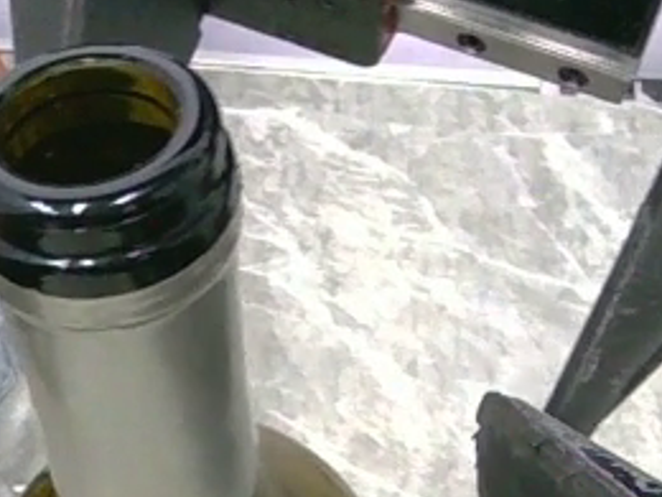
### How far back from the lens is pixel [586, 485]?
[a] 0.111 meters
[b] 0.054 meters
[c] 0.078 meters
[d] 0.038 meters
a

### Where along the depth axis is pixel [390, 358], counting from the camera?
[a] 0.453 meters
[b] 0.811 meters
[c] 0.253 meters
a

### Depth to pixel [291, 82], please.
[a] 0.574 meters
[b] 1.063 meters
a

